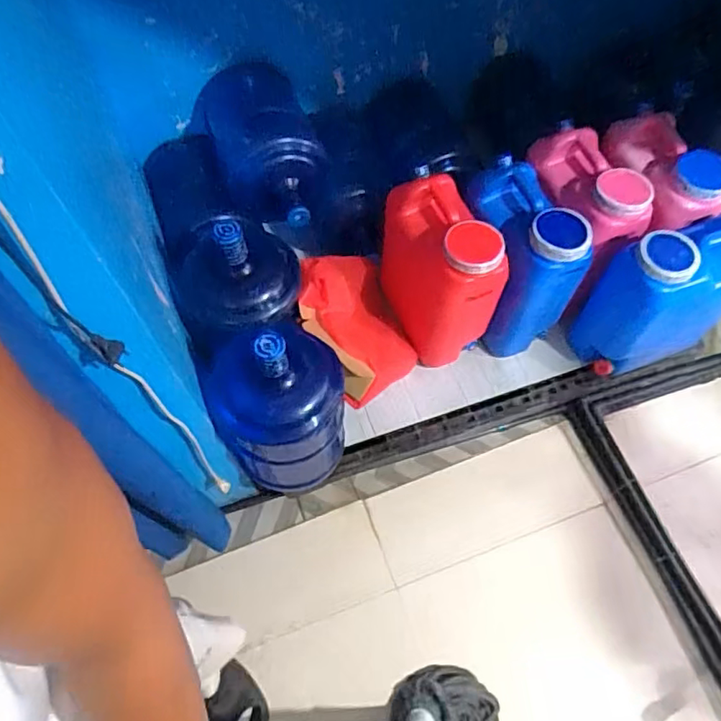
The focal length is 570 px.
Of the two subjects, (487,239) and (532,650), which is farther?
(532,650)

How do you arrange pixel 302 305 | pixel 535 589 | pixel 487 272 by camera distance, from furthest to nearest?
pixel 535 589 → pixel 302 305 → pixel 487 272

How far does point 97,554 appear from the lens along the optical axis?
0.30 metres

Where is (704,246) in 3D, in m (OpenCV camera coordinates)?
(0.684, -0.226, 1.141)

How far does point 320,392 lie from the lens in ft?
3.48

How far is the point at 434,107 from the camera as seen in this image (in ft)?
5.34

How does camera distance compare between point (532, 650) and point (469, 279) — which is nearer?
point (469, 279)

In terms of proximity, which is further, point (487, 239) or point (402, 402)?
point (402, 402)

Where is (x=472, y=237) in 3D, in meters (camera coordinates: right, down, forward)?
(0.221, -0.242, 1.129)

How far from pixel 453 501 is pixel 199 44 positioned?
50.46 inches

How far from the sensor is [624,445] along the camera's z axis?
1480mm

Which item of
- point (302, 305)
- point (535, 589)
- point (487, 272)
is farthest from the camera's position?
point (535, 589)

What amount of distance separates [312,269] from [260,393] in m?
0.29

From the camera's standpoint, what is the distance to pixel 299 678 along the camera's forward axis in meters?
1.29

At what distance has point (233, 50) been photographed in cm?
137.0

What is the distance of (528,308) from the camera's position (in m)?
1.28

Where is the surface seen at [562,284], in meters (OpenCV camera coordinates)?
(0.418, -0.158, 1.189)

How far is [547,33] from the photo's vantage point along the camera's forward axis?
135.7 centimetres

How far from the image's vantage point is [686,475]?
146.4cm

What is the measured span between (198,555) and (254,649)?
256mm

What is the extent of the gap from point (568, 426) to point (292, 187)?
0.92 m

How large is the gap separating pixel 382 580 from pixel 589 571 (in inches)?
19.64

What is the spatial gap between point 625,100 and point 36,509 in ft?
5.47
